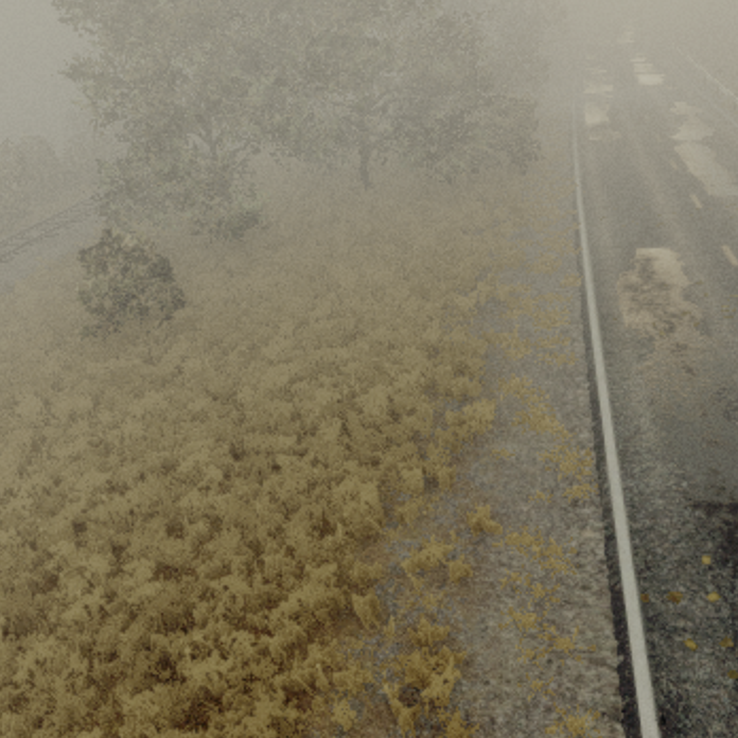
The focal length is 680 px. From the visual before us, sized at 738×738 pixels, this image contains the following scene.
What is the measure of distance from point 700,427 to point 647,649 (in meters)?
4.86

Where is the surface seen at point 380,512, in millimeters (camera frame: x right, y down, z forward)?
(196, 2374, 11436)

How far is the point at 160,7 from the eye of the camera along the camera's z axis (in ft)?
64.7

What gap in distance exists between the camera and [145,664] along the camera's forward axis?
894cm

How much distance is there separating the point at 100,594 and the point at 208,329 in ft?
29.8

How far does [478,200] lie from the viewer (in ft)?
89.7

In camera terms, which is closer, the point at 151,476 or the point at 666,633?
the point at 666,633

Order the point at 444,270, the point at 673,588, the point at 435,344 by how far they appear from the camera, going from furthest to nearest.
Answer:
1. the point at 444,270
2. the point at 435,344
3. the point at 673,588

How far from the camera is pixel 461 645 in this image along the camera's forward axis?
29.3ft

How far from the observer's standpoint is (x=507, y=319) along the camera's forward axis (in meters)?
17.1

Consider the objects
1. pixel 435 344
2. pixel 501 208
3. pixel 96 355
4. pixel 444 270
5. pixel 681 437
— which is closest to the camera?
pixel 681 437

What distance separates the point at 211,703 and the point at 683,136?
30686mm

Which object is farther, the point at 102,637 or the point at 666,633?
the point at 102,637

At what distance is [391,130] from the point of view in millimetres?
27257

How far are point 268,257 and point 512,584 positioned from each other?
667 inches

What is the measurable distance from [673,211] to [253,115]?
1410 cm

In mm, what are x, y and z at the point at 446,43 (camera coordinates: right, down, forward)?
(2858, -12044, 24647)

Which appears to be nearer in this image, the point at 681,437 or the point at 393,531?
the point at 393,531

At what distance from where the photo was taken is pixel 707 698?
764 cm

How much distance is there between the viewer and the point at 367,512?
1115 centimetres

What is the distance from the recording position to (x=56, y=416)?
15.4 m
